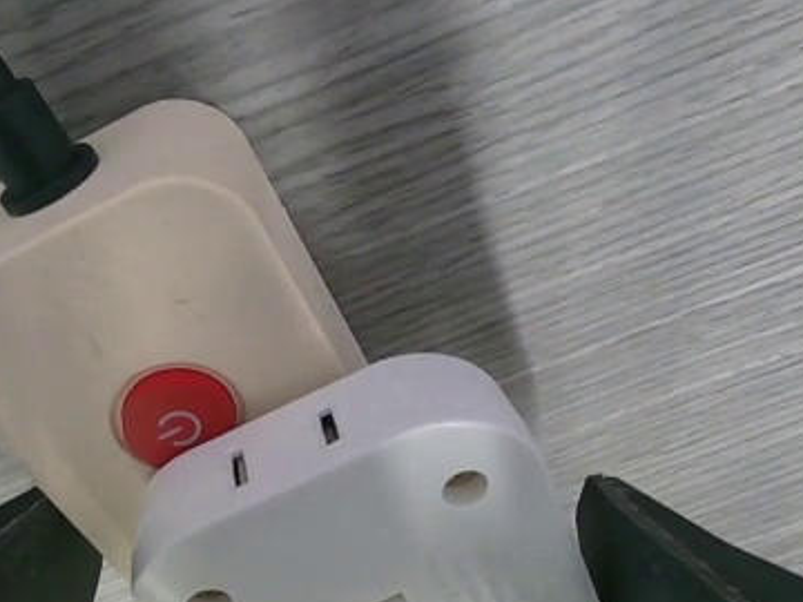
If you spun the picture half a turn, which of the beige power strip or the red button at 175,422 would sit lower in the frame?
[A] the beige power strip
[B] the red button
[A] the beige power strip
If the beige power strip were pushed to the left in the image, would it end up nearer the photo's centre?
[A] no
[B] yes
[A] no
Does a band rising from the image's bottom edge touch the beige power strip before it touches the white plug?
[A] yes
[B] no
[B] no
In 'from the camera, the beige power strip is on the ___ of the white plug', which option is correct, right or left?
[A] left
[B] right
[A] left
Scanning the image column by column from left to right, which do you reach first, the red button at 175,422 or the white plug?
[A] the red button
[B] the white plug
[A] the red button
